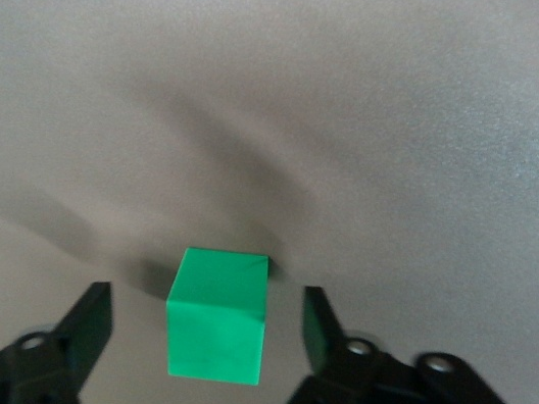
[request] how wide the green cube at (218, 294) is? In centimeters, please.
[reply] 3.1
